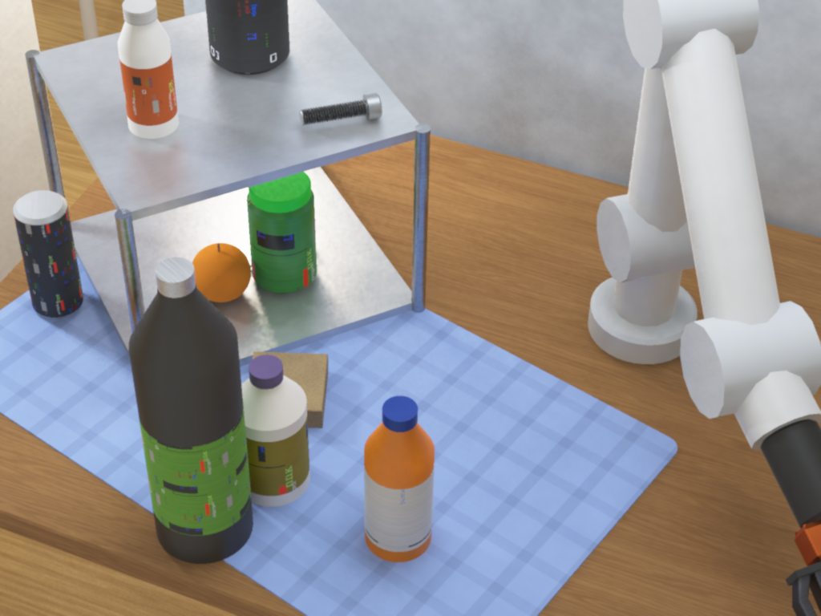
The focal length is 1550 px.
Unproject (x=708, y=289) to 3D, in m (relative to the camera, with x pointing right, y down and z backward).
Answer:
(0.251, -0.016, -1.310)

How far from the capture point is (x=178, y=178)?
4.635 feet

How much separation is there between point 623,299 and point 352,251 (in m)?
0.306

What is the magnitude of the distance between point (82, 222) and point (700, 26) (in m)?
0.736

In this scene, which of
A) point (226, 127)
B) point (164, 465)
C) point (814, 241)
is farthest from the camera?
point (814, 241)

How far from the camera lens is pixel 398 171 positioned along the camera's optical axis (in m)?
1.807

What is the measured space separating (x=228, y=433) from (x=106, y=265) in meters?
0.435

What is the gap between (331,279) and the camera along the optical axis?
164.8 centimetres

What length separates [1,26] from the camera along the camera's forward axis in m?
1.952

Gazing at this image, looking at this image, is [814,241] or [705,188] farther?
[814,241]

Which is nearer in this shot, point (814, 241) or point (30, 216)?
point (30, 216)

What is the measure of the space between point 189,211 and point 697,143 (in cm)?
64.0

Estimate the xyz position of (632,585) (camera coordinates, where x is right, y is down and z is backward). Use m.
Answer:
(0.197, 0.246, -1.376)

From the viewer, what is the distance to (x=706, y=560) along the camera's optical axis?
55.04 inches

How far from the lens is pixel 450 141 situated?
185.1cm

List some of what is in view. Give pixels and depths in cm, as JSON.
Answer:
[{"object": "bolt", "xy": [344, 111], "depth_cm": 146.6}, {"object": "jar", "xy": [282, 233], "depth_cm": 156.8}]

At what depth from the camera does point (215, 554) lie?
1378 millimetres

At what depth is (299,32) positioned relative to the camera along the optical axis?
1592mm
